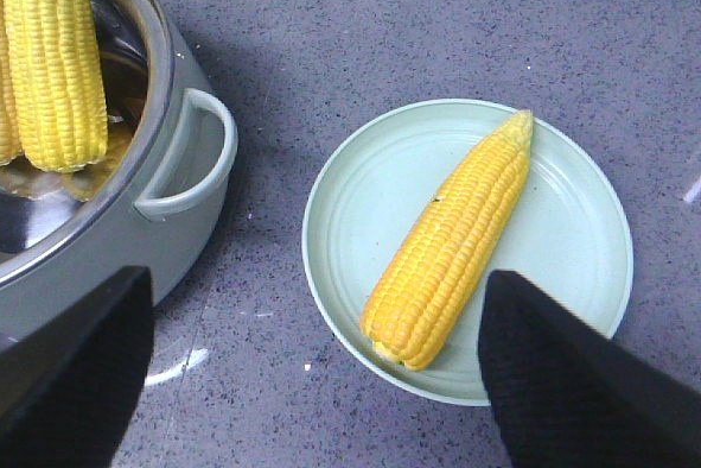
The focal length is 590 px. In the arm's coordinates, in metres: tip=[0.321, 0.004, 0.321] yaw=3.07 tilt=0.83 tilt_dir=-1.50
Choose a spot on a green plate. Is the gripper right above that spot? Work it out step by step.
Green plate: at (567, 239)
Going straight down, the gripper lands at: (377, 406)
Gap right in the picture ≈ 0.120 m
Gap up in the picture ≈ 0.097 m
Picture right, in the arm's axes = (cos(yaw), sin(yaw)) = (cos(3.07), sin(3.07)) = (-0.997, 0.072)
Picture up, in the arm's axes = (-sin(yaw), cos(yaw)) = (-0.072, -0.997)
Move = gap right × picture right + gap up × picture up = 0.120 × (-0.997, 0.072) + 0.097 × (-0.072, -0.997) = (-0.127, -0.088) m
New position = tip + move = (0.321, 0.004) + (-0.127, -0.088) = (0.194, -0.084) m
Distance to move = √((-0.127)² + (-0.088)²) = 0.155 m
Lined up (within 0.02 m)? 0.155 ≥ 0.02, so no
